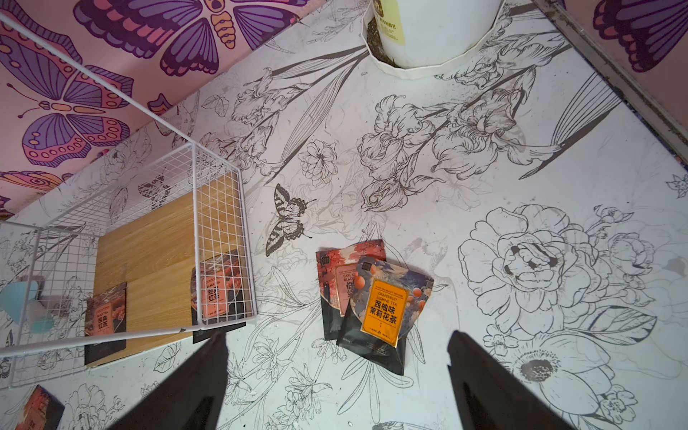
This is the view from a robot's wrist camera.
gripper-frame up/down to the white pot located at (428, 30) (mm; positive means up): 131
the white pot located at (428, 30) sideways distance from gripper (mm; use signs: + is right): 89
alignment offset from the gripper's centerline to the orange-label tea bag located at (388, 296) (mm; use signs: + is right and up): [49, -93]
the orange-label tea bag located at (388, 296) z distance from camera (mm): 244
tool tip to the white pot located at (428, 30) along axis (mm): 233
